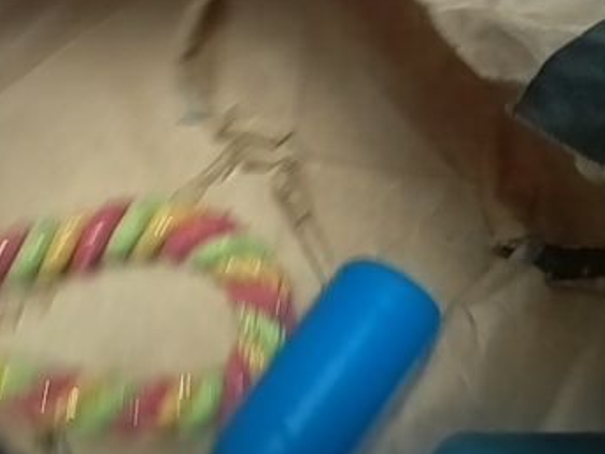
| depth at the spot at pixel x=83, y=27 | 19 cm |
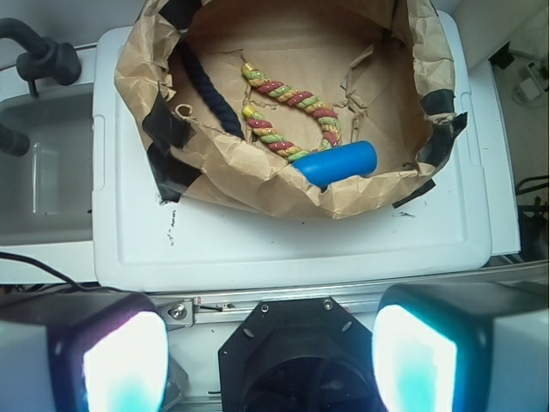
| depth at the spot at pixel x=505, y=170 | 30 cm |
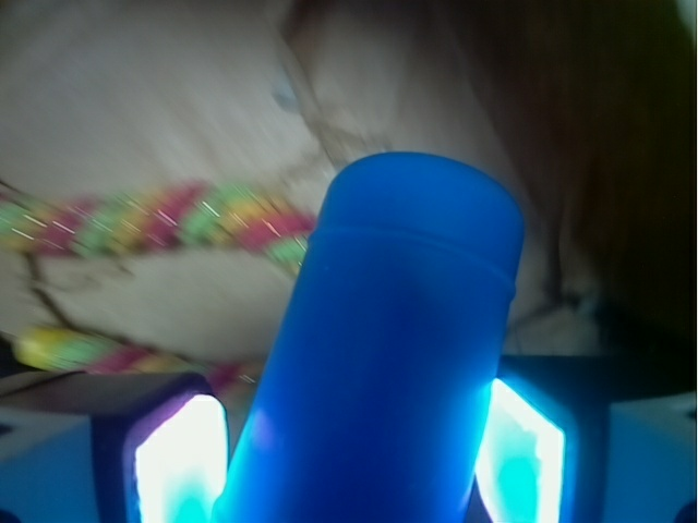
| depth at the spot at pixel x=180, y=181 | 11 cm |
